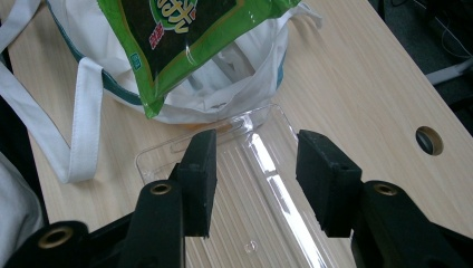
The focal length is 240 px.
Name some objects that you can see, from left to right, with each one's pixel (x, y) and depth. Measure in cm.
- green snack bag: [163, 41], 16.4 cm
- white tote bag: [244, 75], 33.3 cm
- clear plastic tray: [262, 217], 29.5 cm

